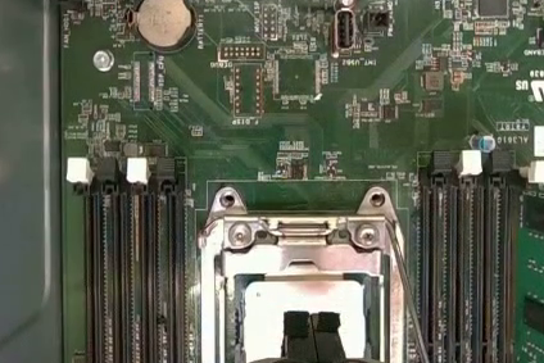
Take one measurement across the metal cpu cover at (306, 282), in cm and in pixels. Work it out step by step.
Physical size ≈ 7.5 cm
Edges: (202, 282), (402, 282)
Size in pixels = 402 - 202 = 200 px
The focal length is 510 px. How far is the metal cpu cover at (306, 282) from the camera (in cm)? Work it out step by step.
Distance from the camera = focal length * physical size / size in pixels = 510 * 7.5 / 200 = 19.1 cm
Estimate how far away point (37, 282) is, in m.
0.177
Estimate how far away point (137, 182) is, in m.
0.175
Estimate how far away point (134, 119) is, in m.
0.190
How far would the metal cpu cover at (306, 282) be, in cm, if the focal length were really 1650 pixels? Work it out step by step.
Distance from the camera = focal length * physical size / size in pixels = 1650 * 7.5 / 200 = 61.9 cm
